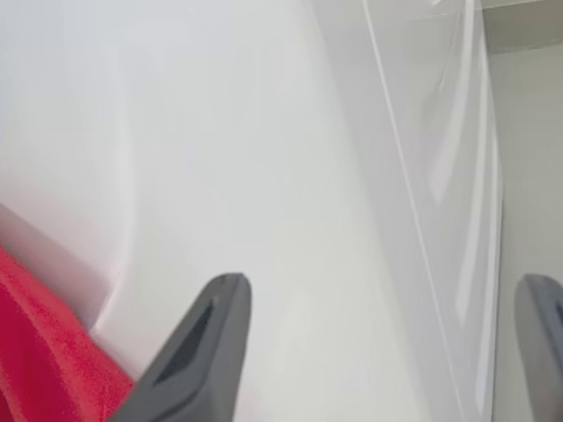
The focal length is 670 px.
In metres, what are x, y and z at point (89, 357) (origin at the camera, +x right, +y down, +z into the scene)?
(-0.080, 0.063, 0.297)

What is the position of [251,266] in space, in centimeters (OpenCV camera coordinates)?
(-1.0, 2.0, 24.5)

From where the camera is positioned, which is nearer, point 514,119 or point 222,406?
point 222,406

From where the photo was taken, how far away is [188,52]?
0.19m

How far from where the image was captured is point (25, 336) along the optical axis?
28.9cm

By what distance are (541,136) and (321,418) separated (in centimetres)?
54.3

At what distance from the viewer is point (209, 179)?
223mm

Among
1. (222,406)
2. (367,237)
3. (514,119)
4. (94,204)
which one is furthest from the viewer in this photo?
(514,119)

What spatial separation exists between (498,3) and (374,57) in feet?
2.32

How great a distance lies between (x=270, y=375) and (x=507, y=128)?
0.57 metres

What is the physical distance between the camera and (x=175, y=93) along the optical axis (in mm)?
203

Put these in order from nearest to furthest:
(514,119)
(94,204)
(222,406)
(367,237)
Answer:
(222,406)
(367,237)
(94,204)
(514,119)

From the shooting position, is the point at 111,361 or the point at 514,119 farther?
the point at 514,119

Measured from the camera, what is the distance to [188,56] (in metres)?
0.19

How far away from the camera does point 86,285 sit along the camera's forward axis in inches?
11.73

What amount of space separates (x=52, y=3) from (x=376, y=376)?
0.591 ft

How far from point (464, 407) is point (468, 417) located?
0.070ft

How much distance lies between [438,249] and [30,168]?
175 millimetres

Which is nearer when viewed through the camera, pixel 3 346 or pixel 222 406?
pixel 222 406

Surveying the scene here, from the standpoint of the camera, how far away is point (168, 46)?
0.19 metres

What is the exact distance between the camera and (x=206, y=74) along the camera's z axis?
195 mm

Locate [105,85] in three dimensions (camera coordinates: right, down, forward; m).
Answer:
(-0.056, -0.040, 0.222)

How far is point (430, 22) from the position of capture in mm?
317
